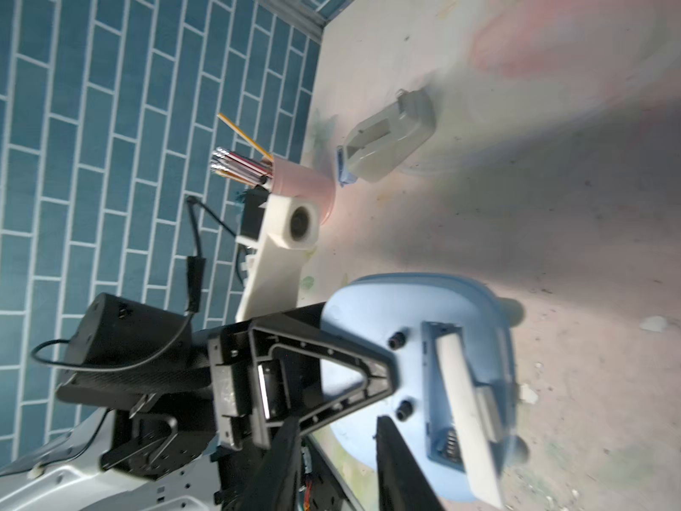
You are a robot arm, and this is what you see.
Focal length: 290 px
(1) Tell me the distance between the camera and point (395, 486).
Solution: approximately 0.068 m
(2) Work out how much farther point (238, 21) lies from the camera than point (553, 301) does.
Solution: approximately 0.326 m
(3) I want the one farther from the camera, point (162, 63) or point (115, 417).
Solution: point (162, 63)
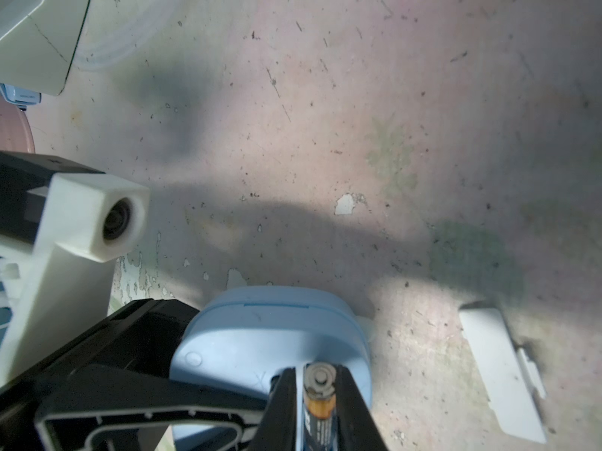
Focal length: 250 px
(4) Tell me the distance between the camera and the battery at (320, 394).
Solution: approximately 0.075 m
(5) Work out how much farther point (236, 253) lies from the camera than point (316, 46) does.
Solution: approximately 0.053 m
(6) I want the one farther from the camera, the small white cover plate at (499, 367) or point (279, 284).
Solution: point (279, 284)
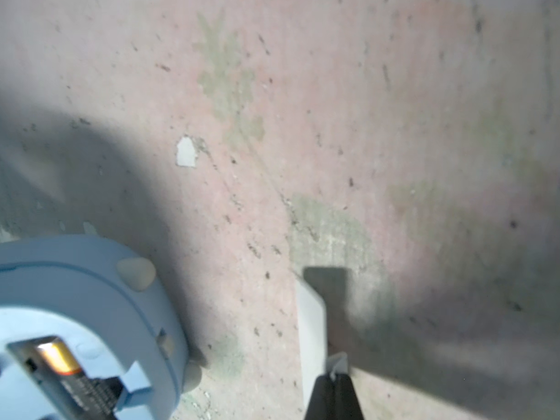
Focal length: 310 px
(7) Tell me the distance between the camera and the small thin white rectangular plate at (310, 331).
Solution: approximately 0.102 m
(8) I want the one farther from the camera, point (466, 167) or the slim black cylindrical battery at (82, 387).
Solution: the slim black cylindrical battery at (82, 387)
